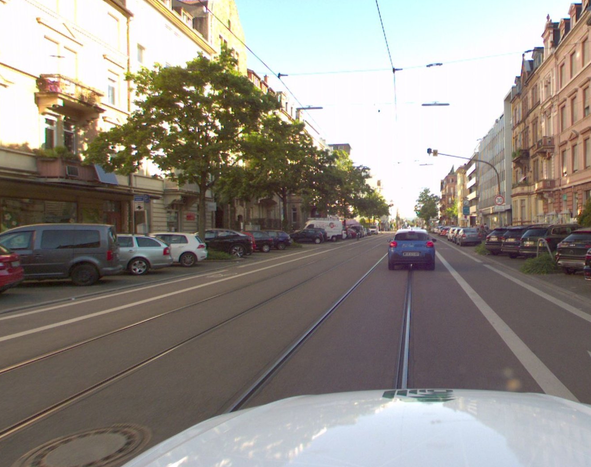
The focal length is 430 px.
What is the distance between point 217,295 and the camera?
11.2 m

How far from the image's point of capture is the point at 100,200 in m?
27.5

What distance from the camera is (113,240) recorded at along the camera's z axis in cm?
1501

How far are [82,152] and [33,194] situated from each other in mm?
3653

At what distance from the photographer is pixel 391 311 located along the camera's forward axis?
300 inches

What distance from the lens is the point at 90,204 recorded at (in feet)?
88.4

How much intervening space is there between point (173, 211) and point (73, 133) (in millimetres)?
9952

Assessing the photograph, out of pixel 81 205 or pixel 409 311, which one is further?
pixel 81 205

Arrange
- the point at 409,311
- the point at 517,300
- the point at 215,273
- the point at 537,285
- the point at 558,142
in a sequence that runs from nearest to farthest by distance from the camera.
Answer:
the point at 409,311, the point at 517,300, the point at 537,285, the point at 215,273, the point at 558,142

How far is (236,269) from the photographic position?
19.6 metres

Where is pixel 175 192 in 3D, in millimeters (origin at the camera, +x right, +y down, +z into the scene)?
(-7570, -2814, 32825)

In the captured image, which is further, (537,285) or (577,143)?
(577,143)

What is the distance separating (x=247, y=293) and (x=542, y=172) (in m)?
36.2

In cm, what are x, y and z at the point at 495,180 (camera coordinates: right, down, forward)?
(3047, -804, 6059)

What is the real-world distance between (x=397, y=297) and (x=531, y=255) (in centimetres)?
978

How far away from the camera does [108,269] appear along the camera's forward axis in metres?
14.8

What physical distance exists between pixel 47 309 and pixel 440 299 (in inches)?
326

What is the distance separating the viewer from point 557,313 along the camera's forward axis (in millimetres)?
6773

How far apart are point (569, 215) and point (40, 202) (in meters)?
33.5

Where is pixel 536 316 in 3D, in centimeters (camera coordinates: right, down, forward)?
(409, 143, 661)

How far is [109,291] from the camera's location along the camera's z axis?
45.4ft

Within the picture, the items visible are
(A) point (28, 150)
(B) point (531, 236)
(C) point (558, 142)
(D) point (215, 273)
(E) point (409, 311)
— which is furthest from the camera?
(C) point (558, 142)
